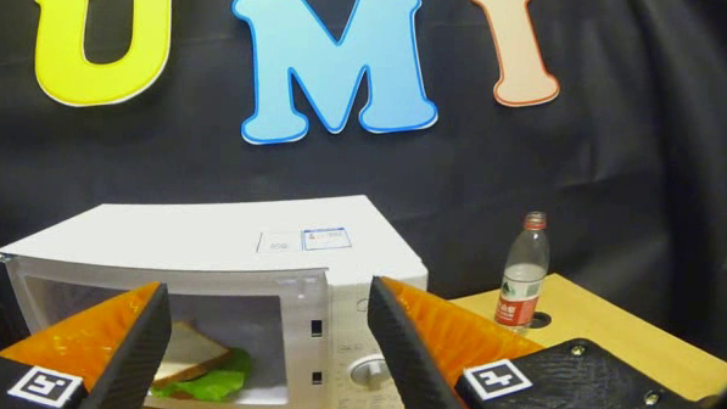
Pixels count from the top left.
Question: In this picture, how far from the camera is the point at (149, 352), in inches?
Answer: 4.3 in or so.

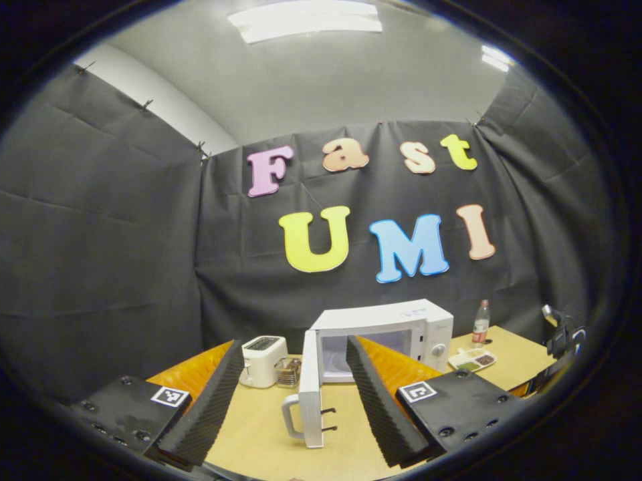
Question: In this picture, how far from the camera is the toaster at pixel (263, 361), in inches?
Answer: 23.1 in or so.

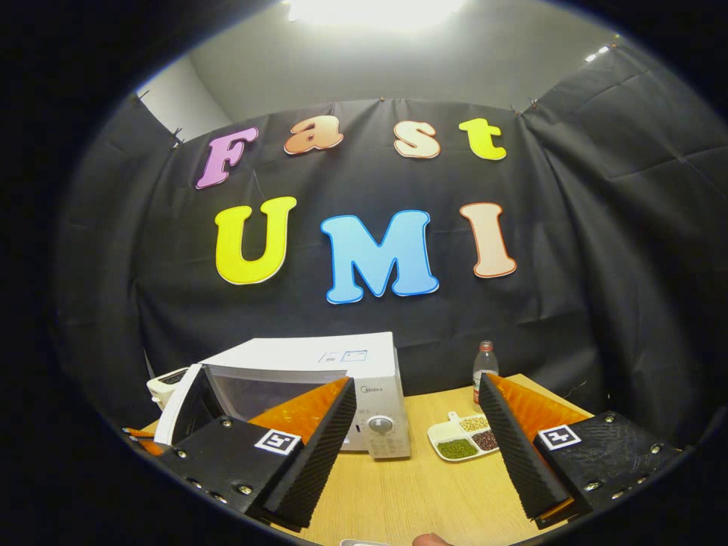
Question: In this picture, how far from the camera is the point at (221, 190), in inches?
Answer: 31.1 in or so.

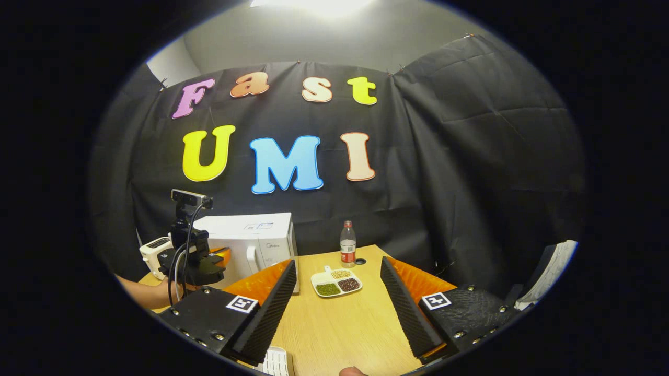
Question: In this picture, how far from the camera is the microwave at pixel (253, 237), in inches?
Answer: 15.1 in or so.

